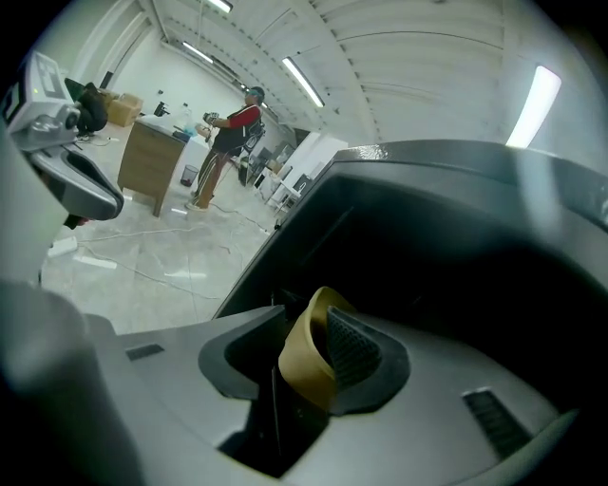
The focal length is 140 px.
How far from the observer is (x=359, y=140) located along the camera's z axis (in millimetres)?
2769

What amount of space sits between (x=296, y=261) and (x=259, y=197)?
4.005 metres

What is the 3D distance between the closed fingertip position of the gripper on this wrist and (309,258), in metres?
0.054

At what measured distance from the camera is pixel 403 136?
1.814 meters

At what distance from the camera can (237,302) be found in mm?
175

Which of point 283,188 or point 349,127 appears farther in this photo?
point 283,188

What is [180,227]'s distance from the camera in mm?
1167

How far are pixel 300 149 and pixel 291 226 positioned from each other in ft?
15.284

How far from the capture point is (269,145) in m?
4.472

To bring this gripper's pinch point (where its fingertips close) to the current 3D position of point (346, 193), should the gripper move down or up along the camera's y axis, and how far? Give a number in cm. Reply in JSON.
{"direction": "up", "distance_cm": 9.2}

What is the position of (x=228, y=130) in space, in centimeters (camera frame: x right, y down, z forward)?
(-75.9, -109.5, 111.6)

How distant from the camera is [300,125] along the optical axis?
400.4 cm

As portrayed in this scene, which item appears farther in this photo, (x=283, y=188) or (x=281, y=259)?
(x=283, y=188)

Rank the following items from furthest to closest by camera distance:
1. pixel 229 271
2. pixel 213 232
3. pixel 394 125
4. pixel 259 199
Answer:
pixel 259 199 > pixel 394 125 > pixel 213 232 > pixel 229 271

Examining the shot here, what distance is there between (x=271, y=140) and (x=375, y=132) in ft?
12.139

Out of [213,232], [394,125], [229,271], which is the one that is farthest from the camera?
[394,125]

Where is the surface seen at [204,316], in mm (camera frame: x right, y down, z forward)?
(-673, 507, 783)

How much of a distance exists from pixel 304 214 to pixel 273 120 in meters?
5.992

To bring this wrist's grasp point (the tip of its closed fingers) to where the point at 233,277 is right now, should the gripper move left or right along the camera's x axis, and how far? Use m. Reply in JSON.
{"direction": "left", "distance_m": 0.656}

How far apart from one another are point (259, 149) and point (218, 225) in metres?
4.126

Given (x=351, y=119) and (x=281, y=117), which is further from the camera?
(x=281, y=117)

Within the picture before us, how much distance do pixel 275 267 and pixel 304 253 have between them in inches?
1.41

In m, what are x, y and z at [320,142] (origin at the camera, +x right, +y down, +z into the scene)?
(0.401, -2.566, 3.319)

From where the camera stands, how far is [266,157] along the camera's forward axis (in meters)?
4.547

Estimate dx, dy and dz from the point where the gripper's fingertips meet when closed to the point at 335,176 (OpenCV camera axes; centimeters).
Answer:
(3.3, -10.7, 0.7)

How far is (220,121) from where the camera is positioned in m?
1.017

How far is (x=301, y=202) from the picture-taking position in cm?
13.3
